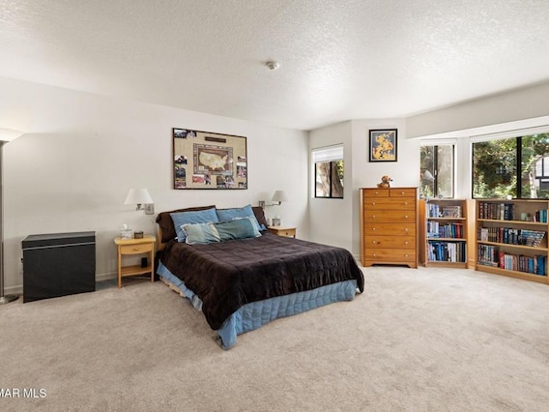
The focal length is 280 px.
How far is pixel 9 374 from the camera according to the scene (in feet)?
6.53

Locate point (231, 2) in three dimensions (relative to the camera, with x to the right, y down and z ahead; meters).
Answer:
(-0.30, -1.44, 2.02)

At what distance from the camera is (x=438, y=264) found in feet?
15.6

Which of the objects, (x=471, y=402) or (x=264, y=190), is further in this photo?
(x=264, y=190)

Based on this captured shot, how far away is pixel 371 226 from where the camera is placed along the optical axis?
477cm

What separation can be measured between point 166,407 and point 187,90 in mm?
3436

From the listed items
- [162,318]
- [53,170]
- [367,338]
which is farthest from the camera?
[53,170]

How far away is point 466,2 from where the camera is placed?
6.38ft

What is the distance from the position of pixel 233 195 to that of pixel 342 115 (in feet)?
7.83

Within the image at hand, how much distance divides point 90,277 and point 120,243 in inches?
20.4

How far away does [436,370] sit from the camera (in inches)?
75.8

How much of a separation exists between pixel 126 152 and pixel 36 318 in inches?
91.6

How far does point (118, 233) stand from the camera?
419 cm

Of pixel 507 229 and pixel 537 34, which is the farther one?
pixel 507 229

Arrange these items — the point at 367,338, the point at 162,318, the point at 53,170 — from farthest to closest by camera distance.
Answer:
the point at 53,170 → the point at 162,318 → the point at 367,338

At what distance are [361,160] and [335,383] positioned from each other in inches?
160

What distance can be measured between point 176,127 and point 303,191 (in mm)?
2828

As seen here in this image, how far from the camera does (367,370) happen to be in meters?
1.95

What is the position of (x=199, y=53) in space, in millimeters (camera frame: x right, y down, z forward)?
(-716, -1468, 2770)

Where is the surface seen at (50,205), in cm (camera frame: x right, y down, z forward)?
(-286, -1, 376)

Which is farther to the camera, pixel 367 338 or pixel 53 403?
pixel 367 338

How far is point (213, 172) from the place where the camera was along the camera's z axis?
4916mm

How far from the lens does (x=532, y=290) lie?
3459 millimetres
